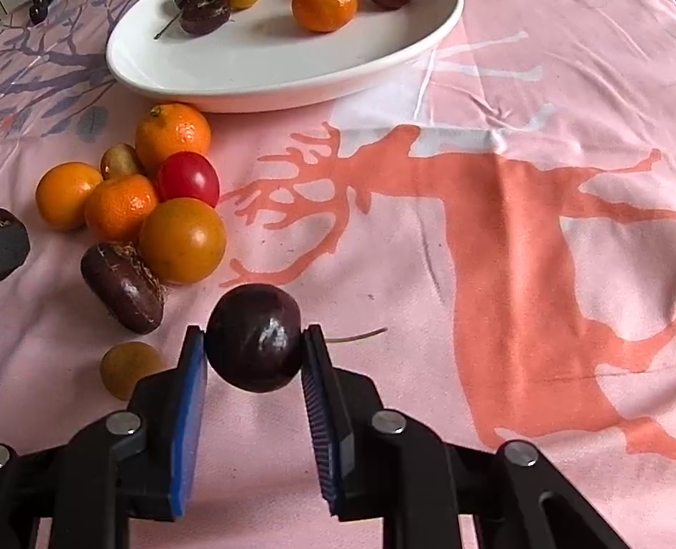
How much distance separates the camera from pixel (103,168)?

Close to 20.6cm.

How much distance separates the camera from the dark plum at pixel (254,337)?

Close to 11.2cm.

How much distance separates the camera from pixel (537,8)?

Close to 27.9cm.

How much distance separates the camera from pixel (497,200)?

Close to 19.1cm.

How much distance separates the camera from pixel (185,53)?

Close to 28.0cm.

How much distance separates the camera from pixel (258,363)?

Close to 11.2cm.

